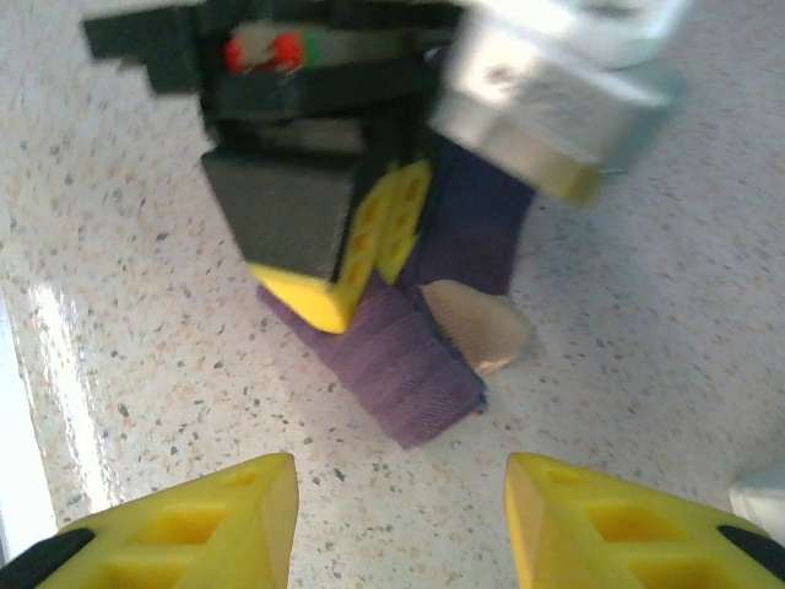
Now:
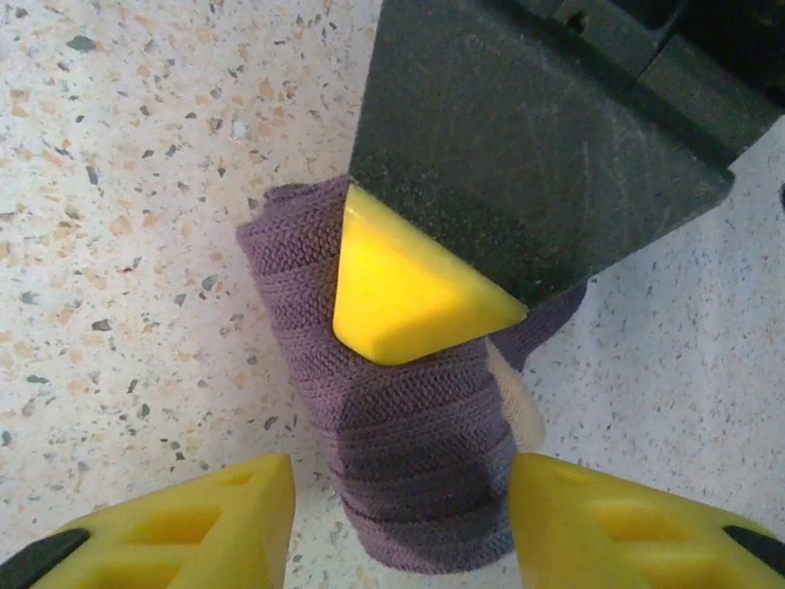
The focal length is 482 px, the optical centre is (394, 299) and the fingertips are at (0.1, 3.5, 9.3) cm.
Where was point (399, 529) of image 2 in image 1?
[393, 414]
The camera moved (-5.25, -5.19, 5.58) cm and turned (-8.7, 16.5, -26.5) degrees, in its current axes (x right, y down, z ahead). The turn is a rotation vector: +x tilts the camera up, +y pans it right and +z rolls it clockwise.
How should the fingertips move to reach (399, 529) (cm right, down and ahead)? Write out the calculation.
In image 1: (393, 414)
Lens distortion: small
Without the rotation = (393, 414) rotated by (8.7, -16.5, 26.5) degrees = (219, 300)
Parallax in y = 300 − 529 = -229 px
Pixels from centre = 300 − 299 = 1 px
Depth = (focal length × move down − pixels from centre × move ahead) / parallax = (482 × (-5.19) − 1 × 5.58) / (-229) = (-2501.58 − 5.58) / (-229) = -2507.16 / (-229) = 10.9 cm
Right of the camera = (x − centre x) × depth / focal length = (399 − 394) × 10.9 / 482 = 0.1 cm
Down from the camera = (y − centre y) × depth / focal length = (529 − 299) × 10.9 / 482 = 5.2 cm
Offset = (right, down, depth) − fingertips = (0.1, 5.2, 10.9) − (0.1, 3.5, 9.3) = (0.0, 1.7, 1.6) cm
Between the fingers? no
